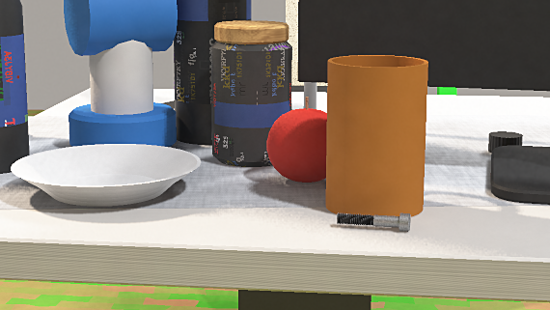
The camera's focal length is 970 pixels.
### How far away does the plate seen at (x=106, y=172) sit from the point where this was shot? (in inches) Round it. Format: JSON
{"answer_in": 32}

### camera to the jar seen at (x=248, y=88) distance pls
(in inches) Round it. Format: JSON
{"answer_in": 33}

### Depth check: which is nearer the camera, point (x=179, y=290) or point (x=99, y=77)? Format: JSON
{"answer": "point (x=99, y=77)"}

